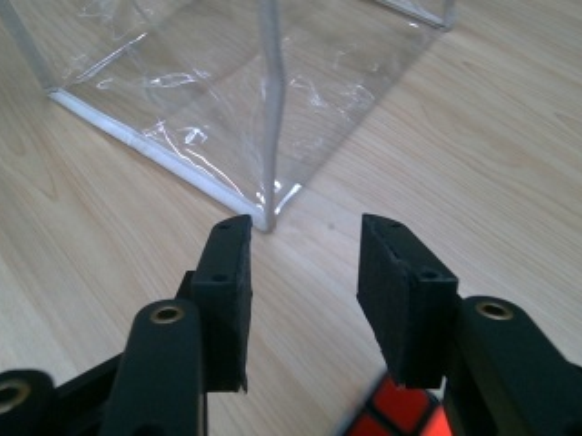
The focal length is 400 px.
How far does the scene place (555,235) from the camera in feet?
0.767

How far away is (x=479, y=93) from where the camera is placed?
0.290m

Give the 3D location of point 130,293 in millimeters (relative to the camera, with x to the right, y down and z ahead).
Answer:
(-86, 40, 207)

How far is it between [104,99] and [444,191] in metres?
0.245

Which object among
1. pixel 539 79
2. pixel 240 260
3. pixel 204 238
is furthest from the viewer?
pixel 539 79

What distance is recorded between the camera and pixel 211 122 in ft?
0.888

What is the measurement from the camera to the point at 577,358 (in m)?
0.199

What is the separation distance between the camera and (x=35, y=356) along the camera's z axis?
0.622 ft

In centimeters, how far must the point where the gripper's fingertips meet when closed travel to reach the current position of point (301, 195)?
13.1

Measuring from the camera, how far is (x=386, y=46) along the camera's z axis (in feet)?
1.039

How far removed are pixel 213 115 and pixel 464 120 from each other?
0.569 ft

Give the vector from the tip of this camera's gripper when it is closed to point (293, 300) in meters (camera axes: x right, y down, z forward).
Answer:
(-0.002, 0.037, 0.095)

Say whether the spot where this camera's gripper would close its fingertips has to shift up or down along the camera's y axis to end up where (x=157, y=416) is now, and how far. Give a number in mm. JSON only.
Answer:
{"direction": "down", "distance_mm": 18}

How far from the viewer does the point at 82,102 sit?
282 millimetres

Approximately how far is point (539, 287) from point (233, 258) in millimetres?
200

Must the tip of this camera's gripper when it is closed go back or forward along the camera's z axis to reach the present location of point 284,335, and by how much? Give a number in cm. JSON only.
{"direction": "forward", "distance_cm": 8.6}

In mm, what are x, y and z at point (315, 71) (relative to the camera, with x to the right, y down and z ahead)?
(18, -111, 299)

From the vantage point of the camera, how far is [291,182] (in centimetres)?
24.6

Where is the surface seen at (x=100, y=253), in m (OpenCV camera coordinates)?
(-0.108, 0.020, 0.219)

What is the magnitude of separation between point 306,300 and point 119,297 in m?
0.100

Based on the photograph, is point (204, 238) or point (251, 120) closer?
point (204, 238)

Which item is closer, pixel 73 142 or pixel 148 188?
pixel 148 188

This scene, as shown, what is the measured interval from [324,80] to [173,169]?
0.429 ft

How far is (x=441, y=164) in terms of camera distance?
25.7 centimetres

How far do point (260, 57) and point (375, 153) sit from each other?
12.4cm

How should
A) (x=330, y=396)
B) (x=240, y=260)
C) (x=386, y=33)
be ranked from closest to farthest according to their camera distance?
(x=240, y=260) → (x=330, y=396) → (x=386, y=33)

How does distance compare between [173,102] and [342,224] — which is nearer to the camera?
[342,224]
